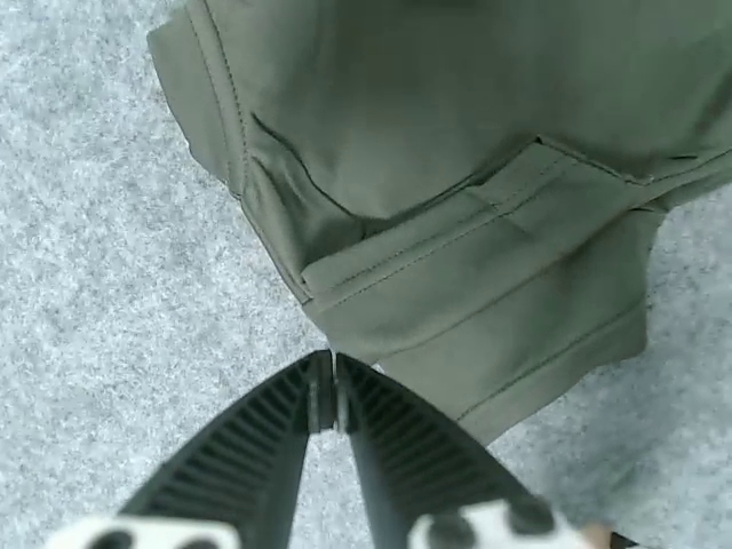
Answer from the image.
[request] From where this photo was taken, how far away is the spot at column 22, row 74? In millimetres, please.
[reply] approx. 175 mm
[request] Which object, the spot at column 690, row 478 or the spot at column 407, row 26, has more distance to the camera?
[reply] the spot at column 690, row 478
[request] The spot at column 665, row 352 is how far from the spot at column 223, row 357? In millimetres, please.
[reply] approx. 184 mm
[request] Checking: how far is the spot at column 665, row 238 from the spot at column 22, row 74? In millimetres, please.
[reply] approx. 235 mm
